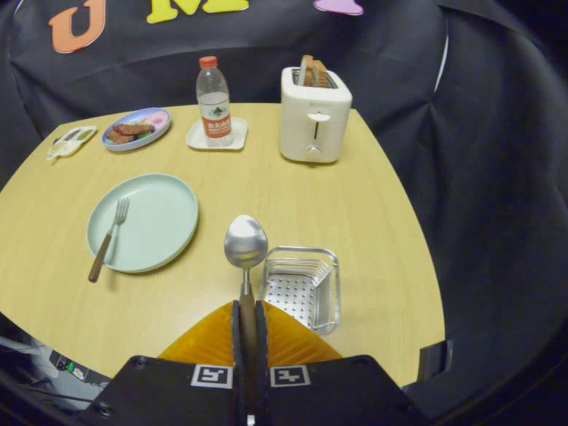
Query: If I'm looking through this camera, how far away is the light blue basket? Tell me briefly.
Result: I can't see the light blue basket here.
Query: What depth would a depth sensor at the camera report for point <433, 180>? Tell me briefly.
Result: From where the picture was taken, point <433, 180> is about 74.8 cm away.
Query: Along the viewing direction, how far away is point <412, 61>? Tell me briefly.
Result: Seen from the camera, point <412, 61> lies at a depth of 54.2 cm.
